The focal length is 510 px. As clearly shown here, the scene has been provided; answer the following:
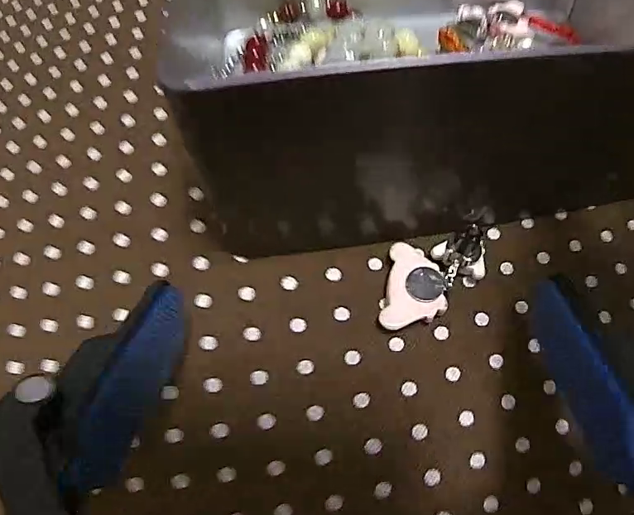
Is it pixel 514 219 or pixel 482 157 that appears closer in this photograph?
pixel 482 157

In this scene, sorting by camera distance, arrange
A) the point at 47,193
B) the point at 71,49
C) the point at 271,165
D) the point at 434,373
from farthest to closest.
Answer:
the point at 71,49
the point at 47,193
the point at 434,373
the point at 271,165

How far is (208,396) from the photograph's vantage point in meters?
0.122

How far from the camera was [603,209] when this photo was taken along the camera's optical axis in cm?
13.9

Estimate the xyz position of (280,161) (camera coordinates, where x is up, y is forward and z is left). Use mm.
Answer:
(19, 101, 7)

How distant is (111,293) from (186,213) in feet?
0.105

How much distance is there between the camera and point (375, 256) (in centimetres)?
13.7

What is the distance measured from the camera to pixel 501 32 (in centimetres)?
16.7

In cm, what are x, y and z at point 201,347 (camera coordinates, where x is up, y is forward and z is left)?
(-2.3, 12.7, 2.9)

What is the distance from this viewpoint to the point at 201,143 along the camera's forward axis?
0.309 feet

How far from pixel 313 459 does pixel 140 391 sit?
0.044 meters

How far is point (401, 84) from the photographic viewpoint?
8.4cm

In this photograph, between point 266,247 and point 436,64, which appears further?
point 266,247

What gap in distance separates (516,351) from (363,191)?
0.057 metres

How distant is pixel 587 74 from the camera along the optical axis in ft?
0.283

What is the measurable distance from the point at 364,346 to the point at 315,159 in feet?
0.164

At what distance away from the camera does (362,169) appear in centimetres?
10.7
